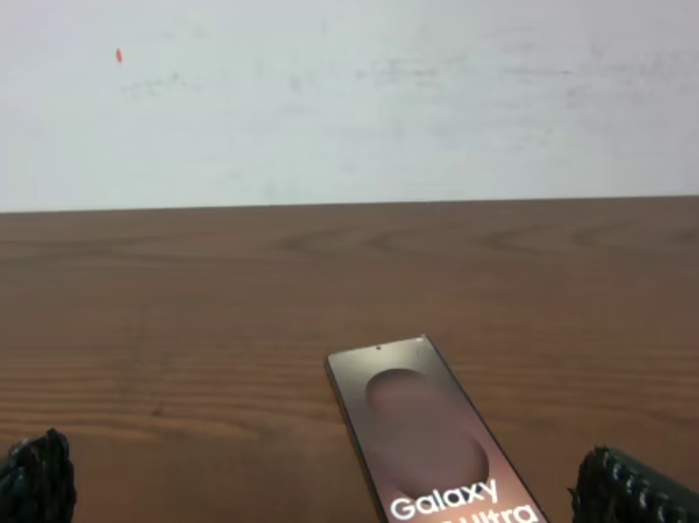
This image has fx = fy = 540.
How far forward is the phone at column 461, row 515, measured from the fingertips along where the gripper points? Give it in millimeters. Looks like 109 mm.
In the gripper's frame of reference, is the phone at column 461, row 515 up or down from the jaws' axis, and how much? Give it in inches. Move the gripper 5.4 in down.
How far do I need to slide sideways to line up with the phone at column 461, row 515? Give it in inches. Just about 2.6 in to the right.
